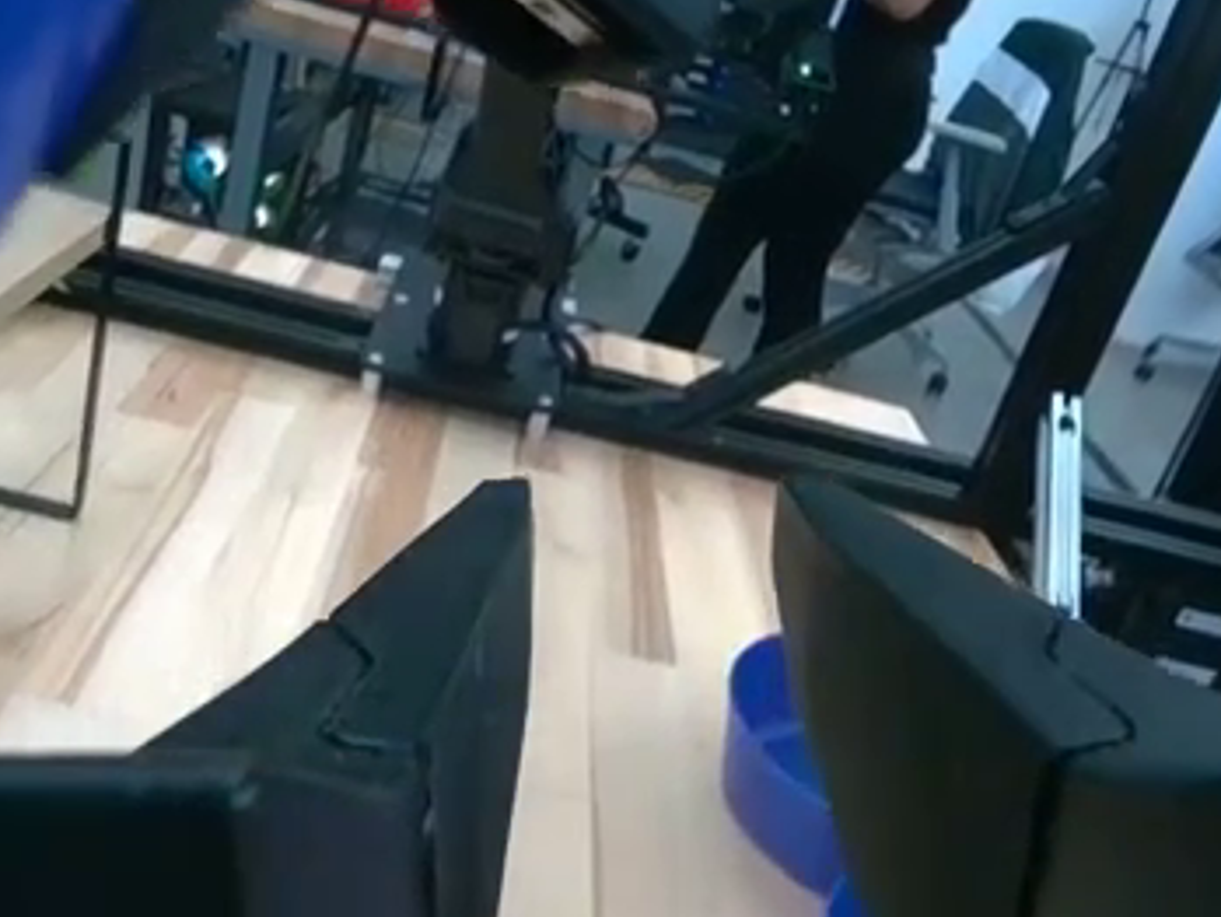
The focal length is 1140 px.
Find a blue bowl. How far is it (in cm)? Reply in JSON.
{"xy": [774, 792], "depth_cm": 42.9}
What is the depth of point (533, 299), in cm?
71.6
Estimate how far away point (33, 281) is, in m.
0.41
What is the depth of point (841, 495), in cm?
10.1
